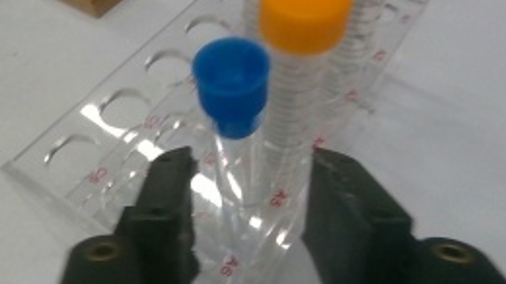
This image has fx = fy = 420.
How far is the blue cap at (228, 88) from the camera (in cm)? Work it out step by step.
Physical span ≈ 1.4 cm
Opposite edges: (197, 88), (265, 88)
Span in the image = 265 - 197 = 68 px
Distance = focal length × physical span / span in the image = 420 × 1.4 / 68 = 8.6 cm
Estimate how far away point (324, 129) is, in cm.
12.0
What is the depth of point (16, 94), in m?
0.243
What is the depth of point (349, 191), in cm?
8.5
